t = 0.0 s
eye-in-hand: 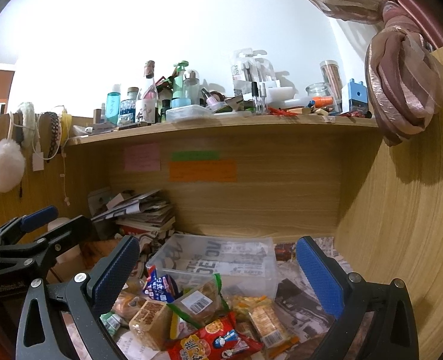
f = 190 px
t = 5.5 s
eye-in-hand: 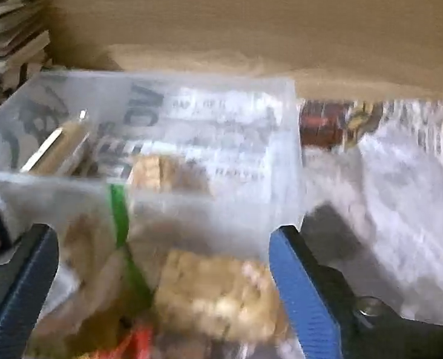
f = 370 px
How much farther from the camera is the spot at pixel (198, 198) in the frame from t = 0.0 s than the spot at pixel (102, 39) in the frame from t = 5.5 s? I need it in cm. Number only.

13.7

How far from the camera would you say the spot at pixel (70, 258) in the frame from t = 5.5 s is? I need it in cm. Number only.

16.6

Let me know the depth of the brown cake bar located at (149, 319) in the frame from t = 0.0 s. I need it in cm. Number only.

19.2

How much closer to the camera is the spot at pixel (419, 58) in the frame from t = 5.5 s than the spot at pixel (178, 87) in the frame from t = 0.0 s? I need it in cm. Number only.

5.9

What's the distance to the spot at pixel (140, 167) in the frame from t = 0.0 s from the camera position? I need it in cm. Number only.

57.2

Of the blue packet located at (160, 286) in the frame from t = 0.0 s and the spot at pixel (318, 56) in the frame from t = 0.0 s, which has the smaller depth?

blue packet located at (160, 286) in the frame from t = 0.0 s

